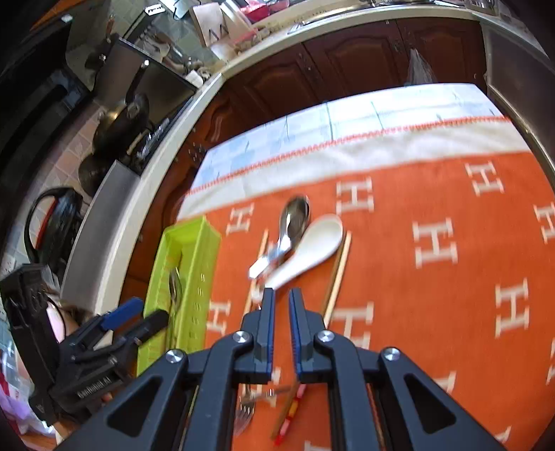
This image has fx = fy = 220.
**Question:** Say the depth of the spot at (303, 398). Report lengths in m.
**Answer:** Approximately 0.160 m.

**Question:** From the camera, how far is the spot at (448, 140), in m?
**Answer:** I'd estimate 0.206 m.

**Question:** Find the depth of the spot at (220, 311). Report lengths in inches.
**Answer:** About 10.5 in from the camera.

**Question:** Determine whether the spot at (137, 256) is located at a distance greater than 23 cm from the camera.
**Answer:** Yes

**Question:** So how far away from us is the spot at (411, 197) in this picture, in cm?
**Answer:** Depth: 20.6 cm.

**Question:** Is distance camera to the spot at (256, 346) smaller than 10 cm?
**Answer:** Yes

